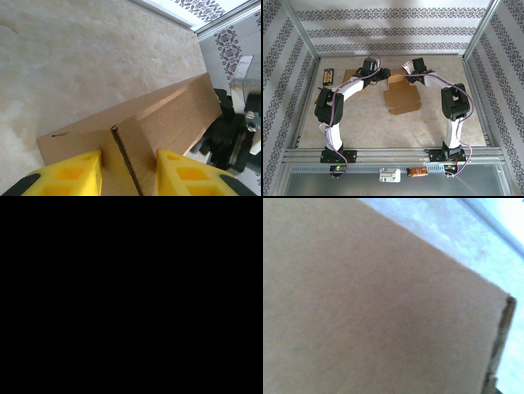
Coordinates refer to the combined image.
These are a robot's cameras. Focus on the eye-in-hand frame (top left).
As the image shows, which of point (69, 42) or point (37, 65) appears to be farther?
point (69, 42)

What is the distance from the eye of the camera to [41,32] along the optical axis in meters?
0.220

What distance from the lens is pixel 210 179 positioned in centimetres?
6.1

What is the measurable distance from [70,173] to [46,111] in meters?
0.151

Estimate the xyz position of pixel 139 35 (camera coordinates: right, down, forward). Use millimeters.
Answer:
(26, -144, 365)

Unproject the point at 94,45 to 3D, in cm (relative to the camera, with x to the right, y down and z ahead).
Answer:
(-5.7, -9.3, 27.6)

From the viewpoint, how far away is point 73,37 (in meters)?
0.251

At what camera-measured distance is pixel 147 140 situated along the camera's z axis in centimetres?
9.6

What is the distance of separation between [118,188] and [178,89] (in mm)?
93

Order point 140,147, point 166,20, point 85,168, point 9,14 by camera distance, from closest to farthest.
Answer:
point 85,168 → point 140,147 → point 9,14 → point 166,20

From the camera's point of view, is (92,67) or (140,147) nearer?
(140,147)

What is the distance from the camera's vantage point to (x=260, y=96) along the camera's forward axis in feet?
0.375

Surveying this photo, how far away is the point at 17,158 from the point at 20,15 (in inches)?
7.02

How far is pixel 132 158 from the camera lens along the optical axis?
0.084 m

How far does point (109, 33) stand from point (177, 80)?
226 millimetres

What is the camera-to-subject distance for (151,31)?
0.405 m

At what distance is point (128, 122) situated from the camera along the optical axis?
9.0 cm
